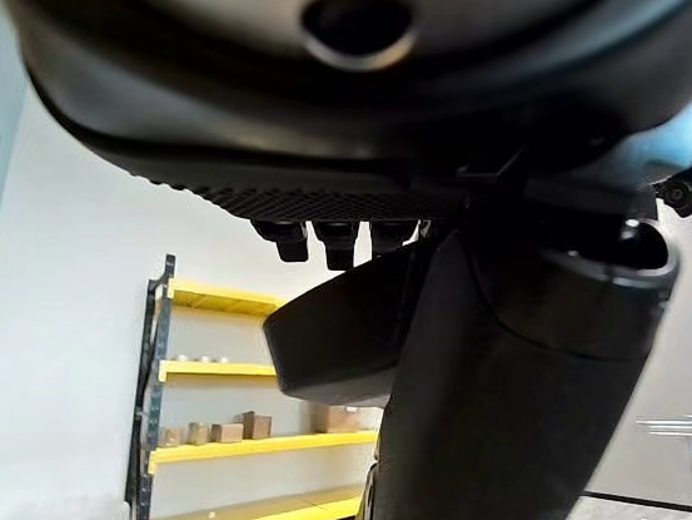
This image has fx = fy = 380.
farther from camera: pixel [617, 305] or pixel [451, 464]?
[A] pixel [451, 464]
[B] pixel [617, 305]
[A]
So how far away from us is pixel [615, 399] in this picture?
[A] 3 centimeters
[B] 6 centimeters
[B]
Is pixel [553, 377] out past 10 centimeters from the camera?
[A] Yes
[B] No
[B]
